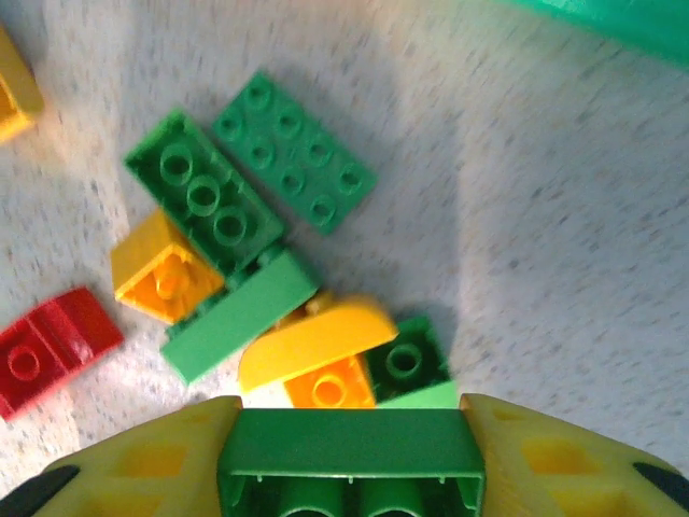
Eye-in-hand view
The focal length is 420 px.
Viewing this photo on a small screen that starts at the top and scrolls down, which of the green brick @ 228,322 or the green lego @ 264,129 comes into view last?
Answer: The green brick.
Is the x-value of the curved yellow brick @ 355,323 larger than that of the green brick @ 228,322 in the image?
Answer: Yes.
